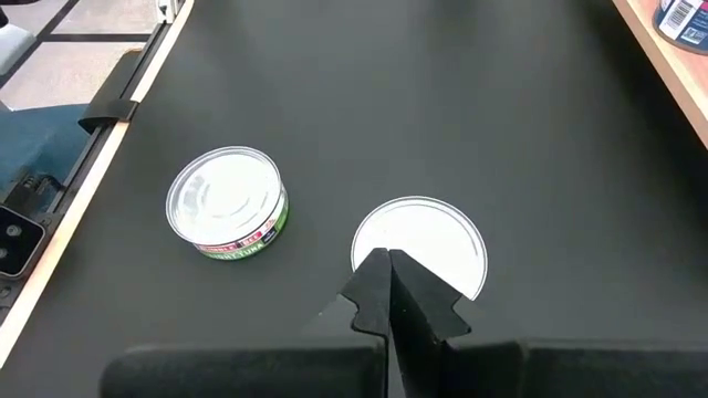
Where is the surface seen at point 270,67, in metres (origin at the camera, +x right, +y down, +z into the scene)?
(-0.092, -0.144, 0.384)

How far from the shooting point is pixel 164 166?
324mm

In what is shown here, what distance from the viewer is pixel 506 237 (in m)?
0.266

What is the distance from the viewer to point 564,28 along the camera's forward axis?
38.6 centimetres

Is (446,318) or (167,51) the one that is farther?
(167,51)

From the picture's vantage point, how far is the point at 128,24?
1924 mm

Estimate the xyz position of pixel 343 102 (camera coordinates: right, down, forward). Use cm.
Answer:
(-1.2, -9.7, 35.0)

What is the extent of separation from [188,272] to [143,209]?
7.9cm

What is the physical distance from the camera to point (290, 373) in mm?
33

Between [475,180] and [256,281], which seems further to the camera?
[475,180]

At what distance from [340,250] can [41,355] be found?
21.9 centimetres

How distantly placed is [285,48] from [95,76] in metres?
1.816

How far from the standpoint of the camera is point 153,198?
1.007ft

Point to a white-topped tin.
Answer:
(420,249)

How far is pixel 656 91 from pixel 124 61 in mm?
566

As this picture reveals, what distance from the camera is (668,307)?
0.764 feet

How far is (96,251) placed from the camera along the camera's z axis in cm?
28.5

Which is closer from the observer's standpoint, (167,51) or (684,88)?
(684,88)
